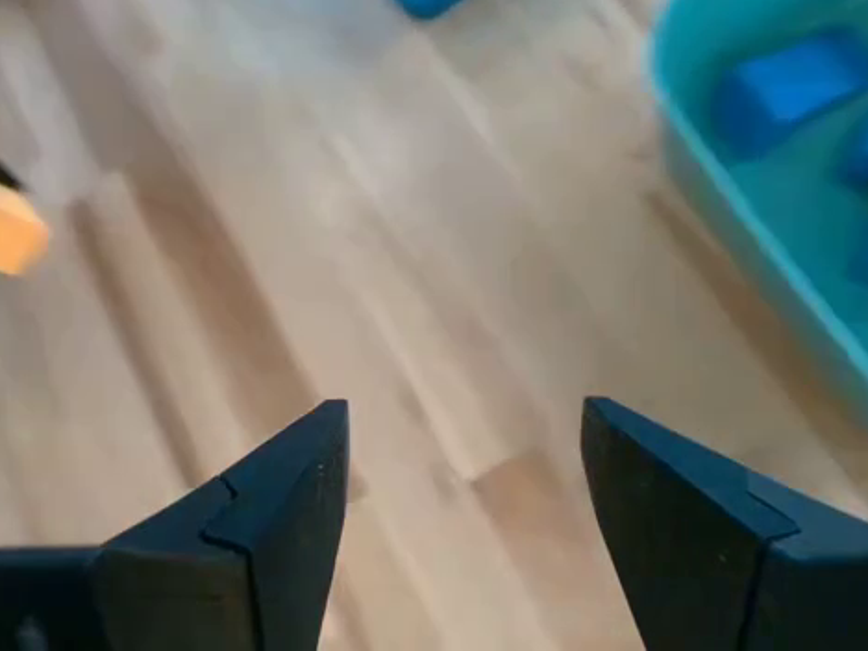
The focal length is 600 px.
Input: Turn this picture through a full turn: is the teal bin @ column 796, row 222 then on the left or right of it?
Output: Right.
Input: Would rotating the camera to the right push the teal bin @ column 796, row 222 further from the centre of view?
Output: No.
